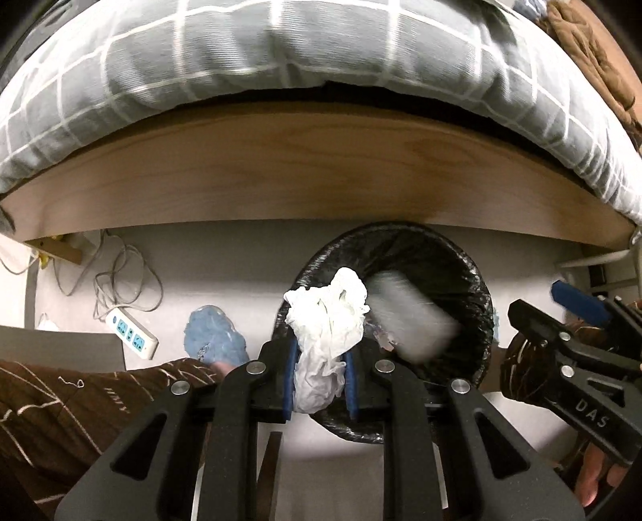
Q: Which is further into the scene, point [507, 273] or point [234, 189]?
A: Point [507, 273]
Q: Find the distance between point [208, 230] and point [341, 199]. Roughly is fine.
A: 412 mm
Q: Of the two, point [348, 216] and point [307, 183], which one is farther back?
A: Point [348, 216]
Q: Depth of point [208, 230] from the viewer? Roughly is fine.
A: 543 mm
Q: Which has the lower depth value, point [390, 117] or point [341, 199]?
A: Point [390, 117]
